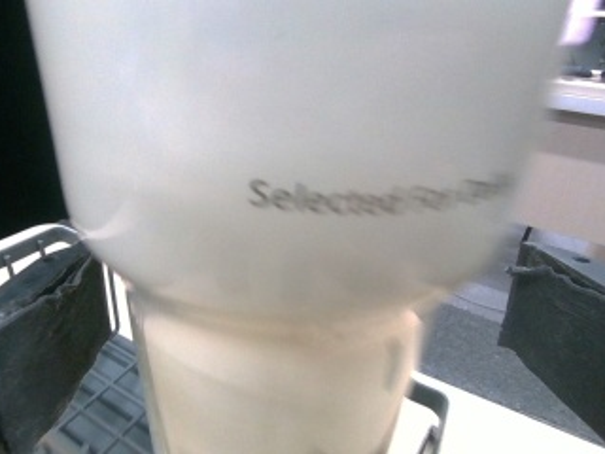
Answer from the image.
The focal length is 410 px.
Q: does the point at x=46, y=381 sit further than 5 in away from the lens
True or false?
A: False
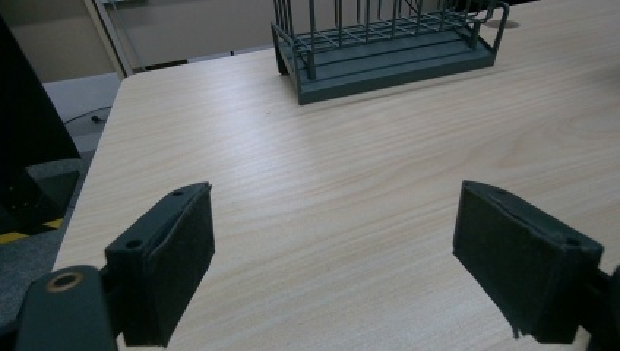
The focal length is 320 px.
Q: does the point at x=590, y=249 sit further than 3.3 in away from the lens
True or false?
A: False
